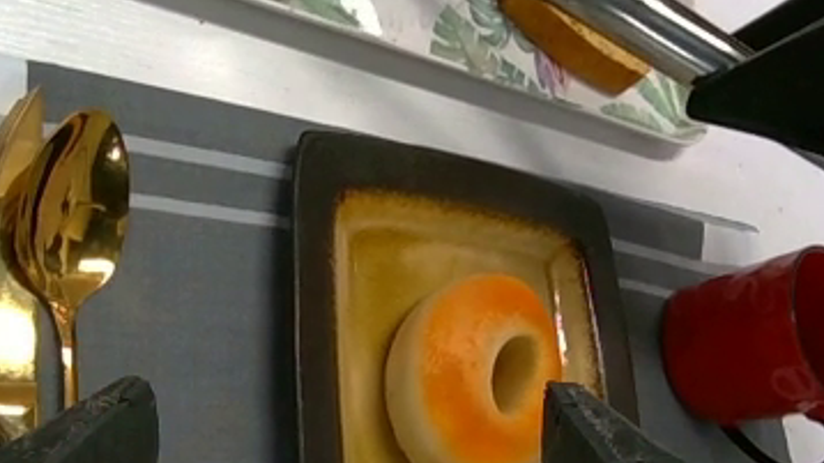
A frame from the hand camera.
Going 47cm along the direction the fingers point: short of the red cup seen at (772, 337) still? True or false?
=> false
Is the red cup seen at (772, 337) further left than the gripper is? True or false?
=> false
